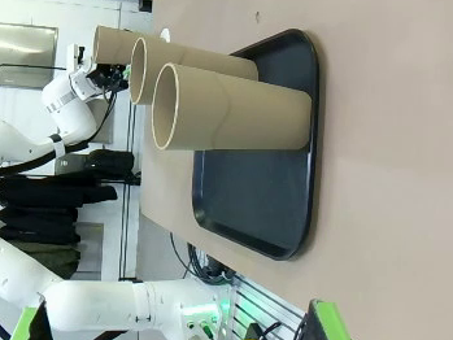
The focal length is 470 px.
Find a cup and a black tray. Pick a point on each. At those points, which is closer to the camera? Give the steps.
Cup: pixel (205, 109), depth ≈ 43.2 cm
Black tray: pixel (251, 194), depth ≈ 61.6 cm
Comparison: 43.2 < 61.6
Closer to the camera: cup
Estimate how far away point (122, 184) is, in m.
4.27
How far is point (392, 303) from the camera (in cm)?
35.5
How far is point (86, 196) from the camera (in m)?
4.01
